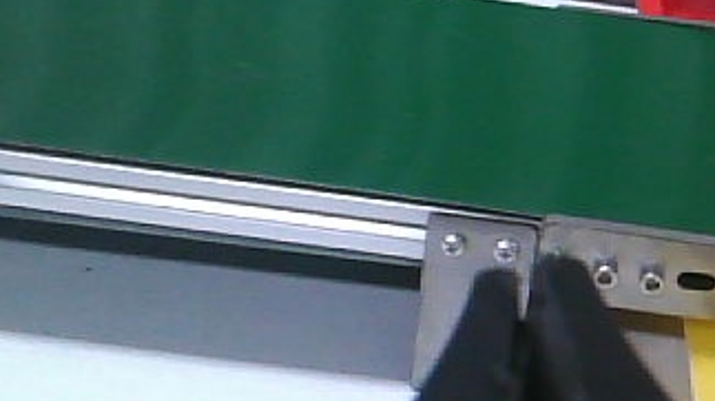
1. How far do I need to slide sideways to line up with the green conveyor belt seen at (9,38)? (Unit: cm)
18.1 left
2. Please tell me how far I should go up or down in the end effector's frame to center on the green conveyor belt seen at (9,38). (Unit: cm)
5.8 down
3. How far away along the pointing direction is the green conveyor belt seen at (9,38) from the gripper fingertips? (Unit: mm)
257
